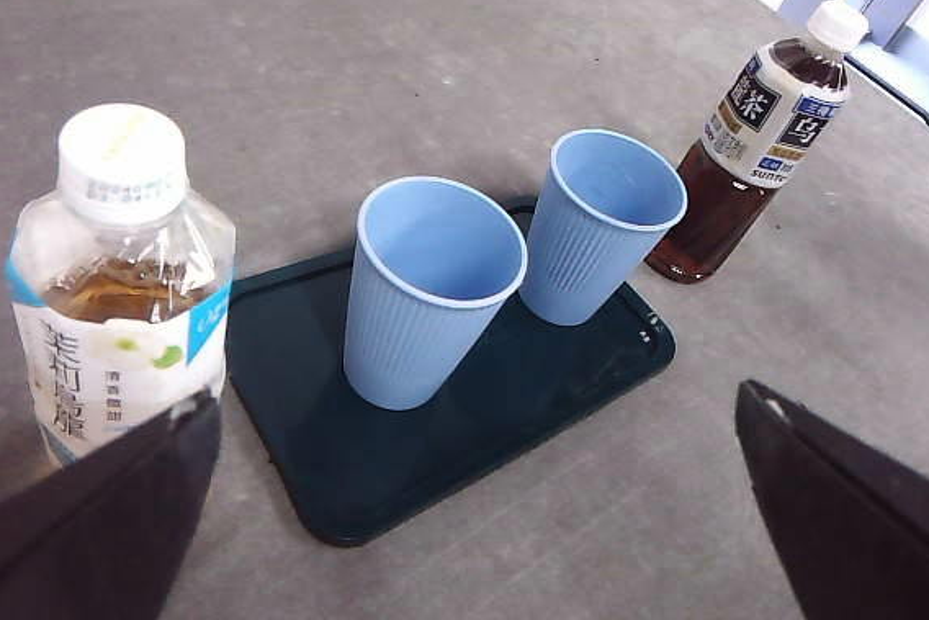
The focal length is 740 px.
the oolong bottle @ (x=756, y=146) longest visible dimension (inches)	8.5
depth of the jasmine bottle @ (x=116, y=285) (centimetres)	20.7
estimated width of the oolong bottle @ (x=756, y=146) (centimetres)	6.5
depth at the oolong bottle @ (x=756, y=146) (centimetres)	46.8
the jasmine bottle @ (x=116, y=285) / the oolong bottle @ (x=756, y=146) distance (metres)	0.385
